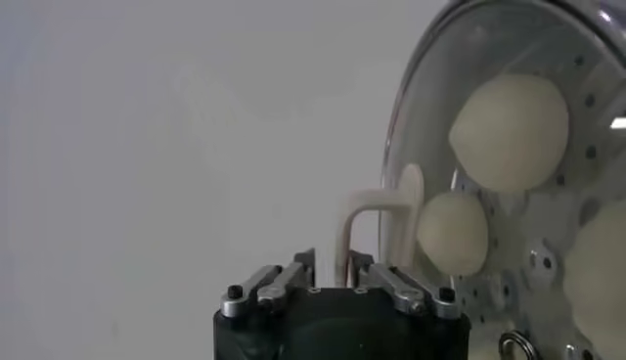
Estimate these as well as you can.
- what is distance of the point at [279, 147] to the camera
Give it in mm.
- 488 mm
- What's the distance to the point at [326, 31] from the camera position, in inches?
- 18.1 in
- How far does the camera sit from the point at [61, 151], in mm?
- 483 mm
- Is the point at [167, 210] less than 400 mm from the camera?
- No
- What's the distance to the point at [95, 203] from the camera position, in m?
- 0.498 m
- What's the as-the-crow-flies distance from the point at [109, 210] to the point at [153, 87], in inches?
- 8.0 in
